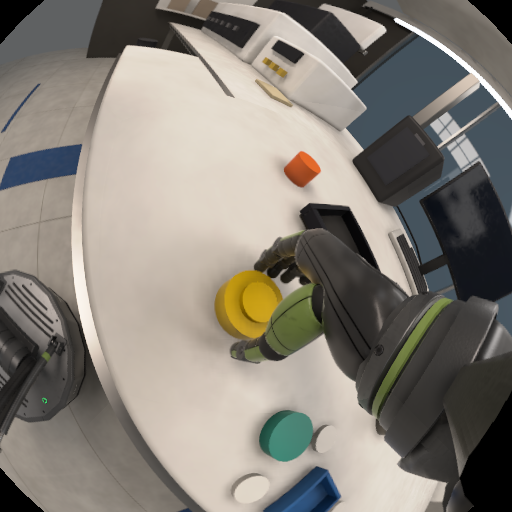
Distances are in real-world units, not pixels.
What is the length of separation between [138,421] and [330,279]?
7.35 inches

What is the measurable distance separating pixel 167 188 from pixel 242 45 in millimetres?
1399

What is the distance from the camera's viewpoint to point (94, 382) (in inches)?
20.02

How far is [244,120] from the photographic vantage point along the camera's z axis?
0.40 meters

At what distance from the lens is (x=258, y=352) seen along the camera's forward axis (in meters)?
0.12

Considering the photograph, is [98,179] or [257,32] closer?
[98,179]

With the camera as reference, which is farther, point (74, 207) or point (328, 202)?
point (328, 202)

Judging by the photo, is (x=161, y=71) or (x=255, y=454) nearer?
(x=255, y=454)

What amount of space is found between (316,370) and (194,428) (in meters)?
0.17

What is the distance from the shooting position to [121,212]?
17.4cm

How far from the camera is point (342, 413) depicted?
0.712 ft

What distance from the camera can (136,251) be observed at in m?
0.17

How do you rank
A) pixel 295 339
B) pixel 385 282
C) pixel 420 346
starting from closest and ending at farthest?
pixel 420 346
pixel 385 282
pixel 295 339

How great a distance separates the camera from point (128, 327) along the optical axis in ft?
0.46

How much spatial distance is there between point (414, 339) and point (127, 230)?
225mm

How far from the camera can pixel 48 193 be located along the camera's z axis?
24.70 inches

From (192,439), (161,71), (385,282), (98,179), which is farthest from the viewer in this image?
(161,71)

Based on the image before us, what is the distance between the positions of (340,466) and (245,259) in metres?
0.37

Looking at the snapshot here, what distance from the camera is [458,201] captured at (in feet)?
1.84

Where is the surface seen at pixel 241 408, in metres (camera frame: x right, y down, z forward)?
(-0.014, 0.152, 0.159)

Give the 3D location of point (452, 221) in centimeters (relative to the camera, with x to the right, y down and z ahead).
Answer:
(92.2, -16.2, 60.5)

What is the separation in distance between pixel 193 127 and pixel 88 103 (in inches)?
72.49

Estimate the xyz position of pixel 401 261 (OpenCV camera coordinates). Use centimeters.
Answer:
(55.6, 2.1, 62.5)
